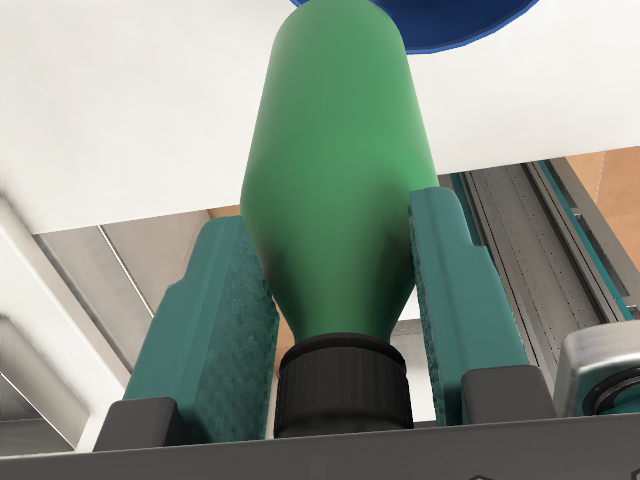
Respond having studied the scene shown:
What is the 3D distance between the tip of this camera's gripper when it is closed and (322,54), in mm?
75

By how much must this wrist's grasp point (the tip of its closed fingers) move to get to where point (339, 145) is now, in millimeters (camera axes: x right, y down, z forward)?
(1, -29, -2)

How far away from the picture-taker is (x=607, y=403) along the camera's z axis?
0.599m

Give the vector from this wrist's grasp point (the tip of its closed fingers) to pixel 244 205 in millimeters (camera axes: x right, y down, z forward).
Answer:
(-25, -15, 11)

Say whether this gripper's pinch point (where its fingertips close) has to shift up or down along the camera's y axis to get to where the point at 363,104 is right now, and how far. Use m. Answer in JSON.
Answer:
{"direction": "up", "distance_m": 0.043}

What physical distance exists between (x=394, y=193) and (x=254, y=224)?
3.8 cm

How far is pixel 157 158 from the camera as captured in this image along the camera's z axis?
792 millimetres

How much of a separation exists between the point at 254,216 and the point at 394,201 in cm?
3.7

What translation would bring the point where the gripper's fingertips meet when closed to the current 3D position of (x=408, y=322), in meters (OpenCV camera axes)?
(0.158, 0.146, 0.813)

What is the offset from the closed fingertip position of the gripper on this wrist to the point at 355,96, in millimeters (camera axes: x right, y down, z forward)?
(6, -46, 14)

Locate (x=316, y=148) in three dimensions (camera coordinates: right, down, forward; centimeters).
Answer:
(-0.1, -2.3, 13.0)

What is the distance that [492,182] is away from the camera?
1213mm

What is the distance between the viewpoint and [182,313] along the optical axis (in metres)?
0.098

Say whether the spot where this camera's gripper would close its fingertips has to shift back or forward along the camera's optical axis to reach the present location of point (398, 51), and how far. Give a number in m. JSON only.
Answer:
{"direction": "forward", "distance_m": 0.059}

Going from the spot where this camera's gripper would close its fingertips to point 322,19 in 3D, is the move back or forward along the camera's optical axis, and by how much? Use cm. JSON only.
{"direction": "forward", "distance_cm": 6.0}

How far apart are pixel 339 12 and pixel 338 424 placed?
6.13 inches

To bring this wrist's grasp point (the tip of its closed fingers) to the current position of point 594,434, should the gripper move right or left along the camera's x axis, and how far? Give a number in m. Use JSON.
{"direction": "right", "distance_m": 0.027}

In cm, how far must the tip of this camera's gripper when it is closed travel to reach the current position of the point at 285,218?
1.7

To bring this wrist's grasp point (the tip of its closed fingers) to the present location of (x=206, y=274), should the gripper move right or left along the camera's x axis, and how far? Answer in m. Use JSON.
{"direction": "left", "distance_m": 0.028}

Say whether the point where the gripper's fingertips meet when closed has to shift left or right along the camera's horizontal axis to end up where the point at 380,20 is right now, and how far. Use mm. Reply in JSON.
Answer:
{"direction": "right", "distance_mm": 19}
